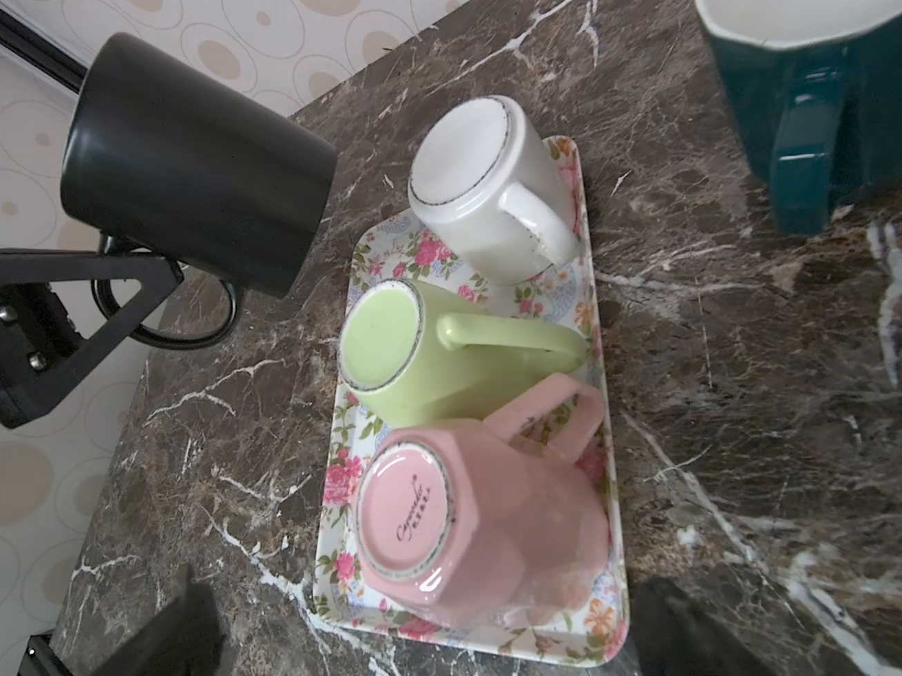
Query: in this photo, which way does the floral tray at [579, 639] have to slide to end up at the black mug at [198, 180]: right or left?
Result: left
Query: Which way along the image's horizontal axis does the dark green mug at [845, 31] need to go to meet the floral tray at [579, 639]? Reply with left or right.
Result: left
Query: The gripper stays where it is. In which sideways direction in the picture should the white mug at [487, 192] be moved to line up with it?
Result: left
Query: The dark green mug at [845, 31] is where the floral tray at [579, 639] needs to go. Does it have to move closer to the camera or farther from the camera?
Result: closer
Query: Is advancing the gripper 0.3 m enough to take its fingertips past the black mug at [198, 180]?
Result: yes
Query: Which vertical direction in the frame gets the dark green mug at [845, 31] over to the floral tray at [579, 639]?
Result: down
